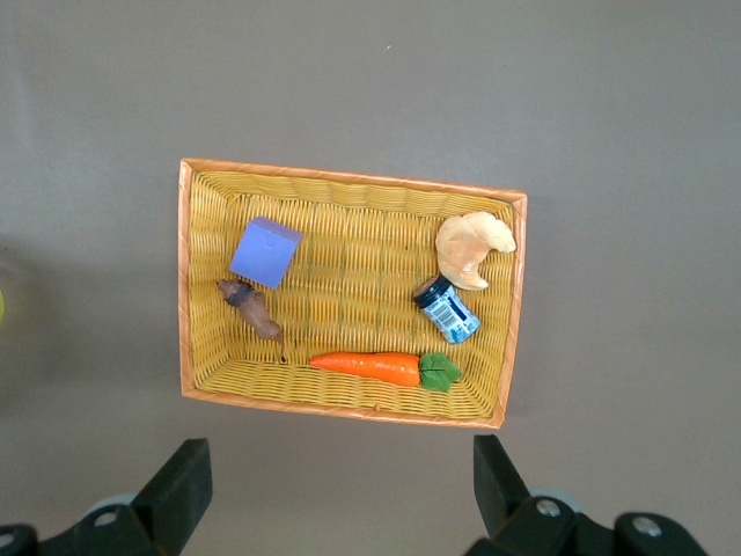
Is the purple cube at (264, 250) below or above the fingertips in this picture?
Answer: above
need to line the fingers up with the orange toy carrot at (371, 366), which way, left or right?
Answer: right
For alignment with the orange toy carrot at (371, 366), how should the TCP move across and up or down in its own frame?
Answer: right by 1.2 cm, then down by 9.7 cm
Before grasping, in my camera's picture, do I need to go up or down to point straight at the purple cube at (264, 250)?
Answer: up
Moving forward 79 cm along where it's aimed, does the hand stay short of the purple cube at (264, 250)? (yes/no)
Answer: no
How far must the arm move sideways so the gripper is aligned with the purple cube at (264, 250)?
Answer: left by 11.0 cm
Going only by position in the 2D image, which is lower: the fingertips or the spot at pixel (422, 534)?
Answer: the spot at pixel (422, 534)
